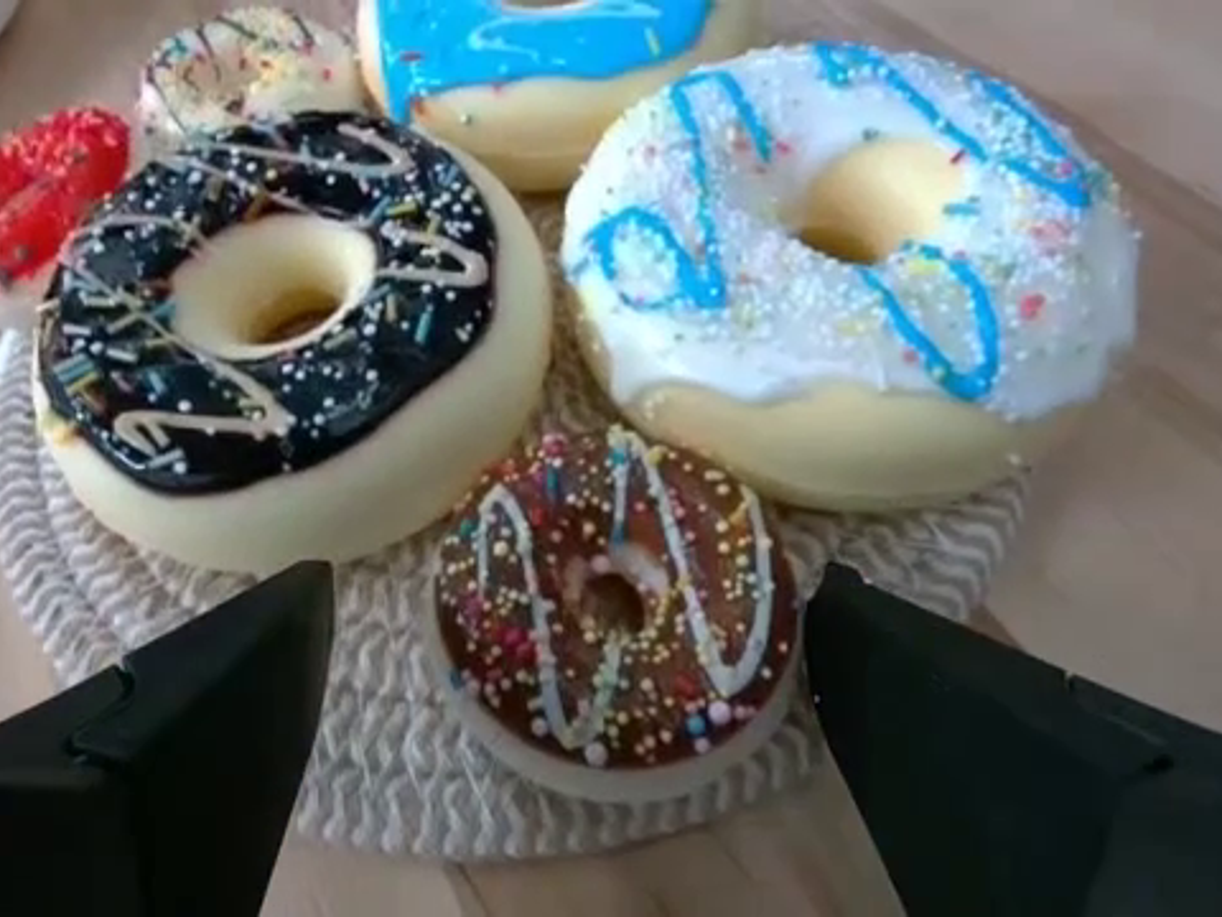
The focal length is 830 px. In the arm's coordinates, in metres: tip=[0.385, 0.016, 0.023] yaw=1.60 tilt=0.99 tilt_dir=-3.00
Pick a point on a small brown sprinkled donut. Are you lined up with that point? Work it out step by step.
Small brown sprinkled donut: pixel (614, 604)
Where the gripper would land, going straight down: (584, 610)
Error right in the picture ~ 0.004 m
Error up in the picture ~ -0.004 m
Picture right, in the arm's axes = (cos(yaw), sin(yaw)) = (cos(1.60), sin(1.60)) = (-0.029, 1.000)
Picture up, in the arm's axes = (-sin(yaw), cos(yaw)) = (-1.000, -0.029)
Move = error right * picture right + error up * picture up = 0.004 * (-0.029, 1.000) + (-0.004) * (-1.000, -0.029) = (0.004, 0.004) m
New position = tip + move = (0.385, 0.016) + (0.004, 0.004) = (0.389, 0.020) m
Distance to move = sqrt(0.004**2 + 0.004**2) = 0.006 m
Lined up (within 0.02 m)? 0.006 < 0.02, so yes
